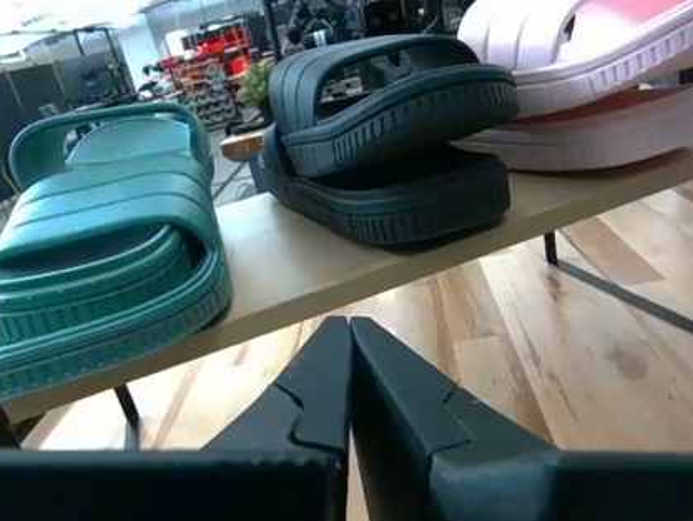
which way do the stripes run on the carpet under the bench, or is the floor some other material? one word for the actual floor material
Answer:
Wood
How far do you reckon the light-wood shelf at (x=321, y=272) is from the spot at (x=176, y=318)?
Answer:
2.8 in
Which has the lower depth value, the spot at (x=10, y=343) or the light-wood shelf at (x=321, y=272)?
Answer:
the spot at (x=10, y=343)
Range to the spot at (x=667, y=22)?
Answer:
8.3 in
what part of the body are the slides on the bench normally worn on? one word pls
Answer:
Feet
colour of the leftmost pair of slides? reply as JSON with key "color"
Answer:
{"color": "teal"}
